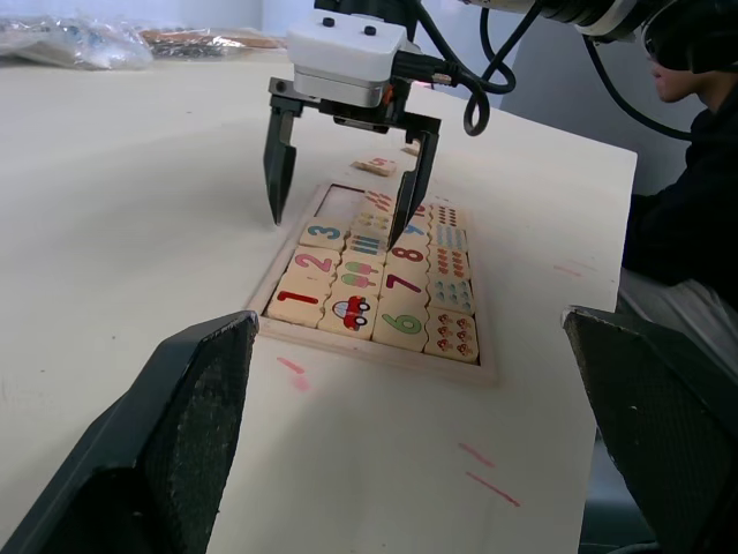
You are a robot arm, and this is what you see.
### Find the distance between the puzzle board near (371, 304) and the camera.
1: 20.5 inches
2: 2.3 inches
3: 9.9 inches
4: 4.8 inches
3

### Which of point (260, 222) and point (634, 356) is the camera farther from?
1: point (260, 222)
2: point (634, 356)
1

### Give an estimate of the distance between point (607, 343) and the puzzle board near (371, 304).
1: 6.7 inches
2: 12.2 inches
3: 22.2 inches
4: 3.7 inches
1

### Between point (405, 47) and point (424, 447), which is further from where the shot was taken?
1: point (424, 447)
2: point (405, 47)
2

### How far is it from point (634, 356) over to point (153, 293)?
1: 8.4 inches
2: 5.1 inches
1

